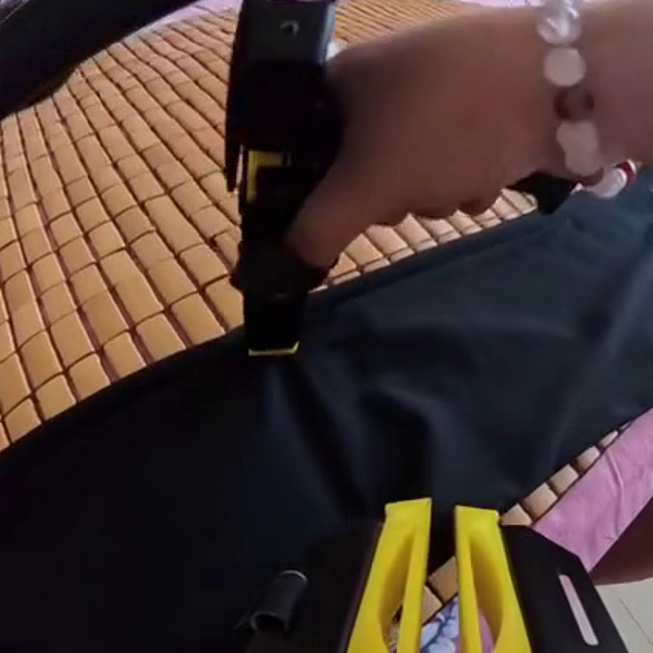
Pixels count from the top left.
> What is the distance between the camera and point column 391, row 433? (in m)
From the lens, point column 391, row 433 is about 0.221 meters away.
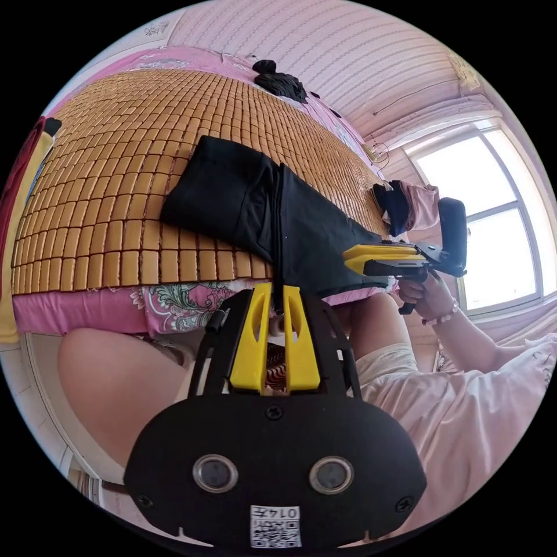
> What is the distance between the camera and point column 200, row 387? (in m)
From the lens, point column 200, row 387 is about 0.058 meters away.
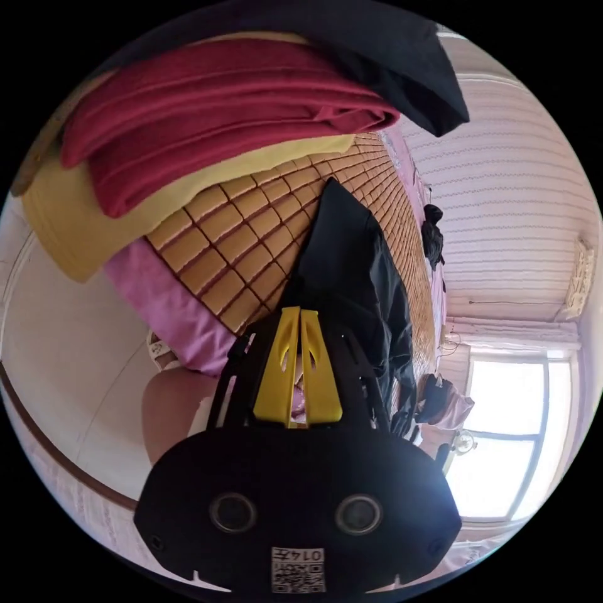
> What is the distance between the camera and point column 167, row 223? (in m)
From the lens, point column 167, row 223 is about 0.104 meters away.
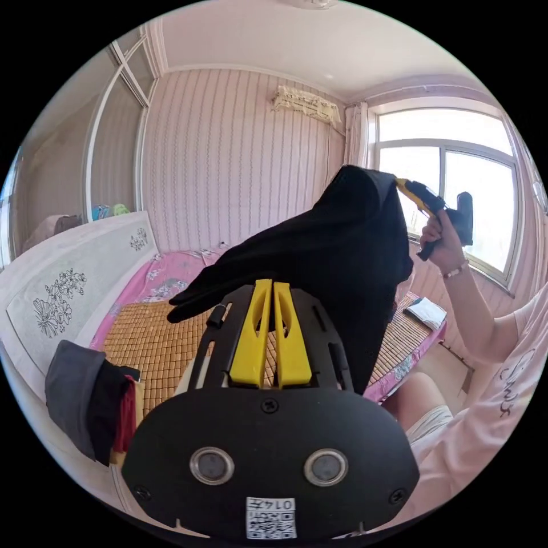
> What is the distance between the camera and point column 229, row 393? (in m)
From the lens, point column 229, row 393 is about 0.049 meters away.
